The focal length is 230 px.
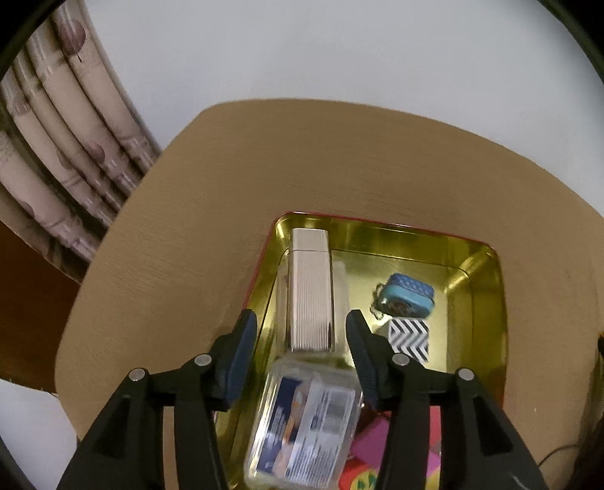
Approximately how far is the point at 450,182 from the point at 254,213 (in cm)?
22.7

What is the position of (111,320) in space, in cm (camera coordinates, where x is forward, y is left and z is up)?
(19.6, 22.6, -7.5)

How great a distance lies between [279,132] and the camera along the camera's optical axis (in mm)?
297

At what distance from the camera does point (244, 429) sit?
0.450 ft

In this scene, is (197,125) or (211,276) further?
(197,125)

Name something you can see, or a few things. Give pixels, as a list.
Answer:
- ribbed silver case [310, 290]
- gold tin [486, 298]

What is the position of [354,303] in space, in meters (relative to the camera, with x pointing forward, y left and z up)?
(0.174, -0.039, -0.035)

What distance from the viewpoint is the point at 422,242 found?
165 millimetres

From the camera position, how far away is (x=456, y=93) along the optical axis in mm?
254

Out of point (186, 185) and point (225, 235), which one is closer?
point (225, 235)

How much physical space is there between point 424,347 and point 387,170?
197 millimetres

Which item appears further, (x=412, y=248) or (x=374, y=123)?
(x=374, y=123)

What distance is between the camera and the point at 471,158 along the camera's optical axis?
24.1 centimetres

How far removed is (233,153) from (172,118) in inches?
14.86

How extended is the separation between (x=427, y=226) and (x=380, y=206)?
51 millimetres

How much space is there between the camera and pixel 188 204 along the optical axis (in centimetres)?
25.5

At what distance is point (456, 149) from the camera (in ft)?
0.82

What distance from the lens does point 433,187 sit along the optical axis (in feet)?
0.73
